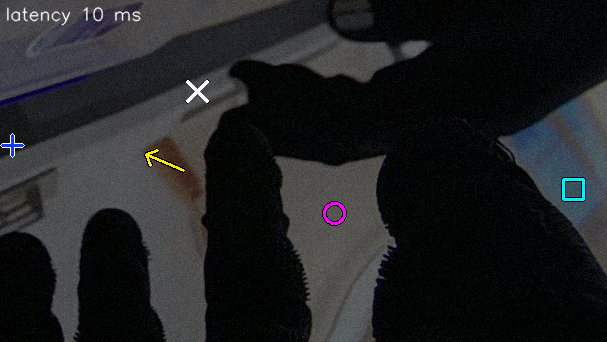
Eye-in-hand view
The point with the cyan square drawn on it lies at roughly 1.563 m from the camera.
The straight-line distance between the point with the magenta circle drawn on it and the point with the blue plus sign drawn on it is 0.497 m.
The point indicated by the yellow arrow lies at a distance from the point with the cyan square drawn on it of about 1.199 m.
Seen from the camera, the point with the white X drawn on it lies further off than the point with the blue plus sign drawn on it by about 0.221 m.
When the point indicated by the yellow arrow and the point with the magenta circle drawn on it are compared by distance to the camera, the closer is the point indicated by the yellow arrow.
